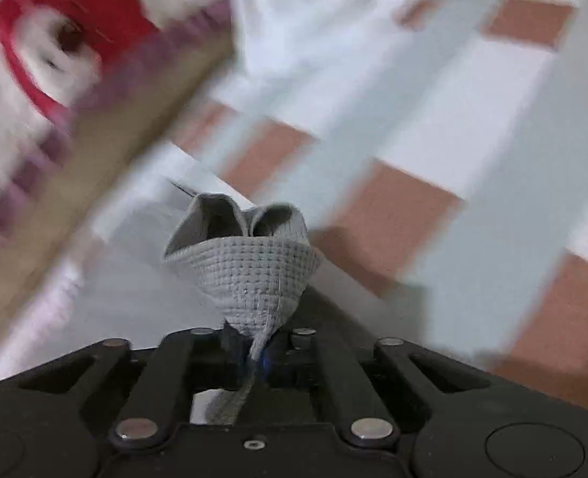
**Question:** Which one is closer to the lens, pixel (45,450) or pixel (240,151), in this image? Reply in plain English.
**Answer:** Pixel (45,450).

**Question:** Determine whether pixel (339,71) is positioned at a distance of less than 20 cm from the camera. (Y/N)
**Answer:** N

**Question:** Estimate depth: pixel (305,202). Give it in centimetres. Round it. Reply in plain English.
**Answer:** Approximately 26 cm.

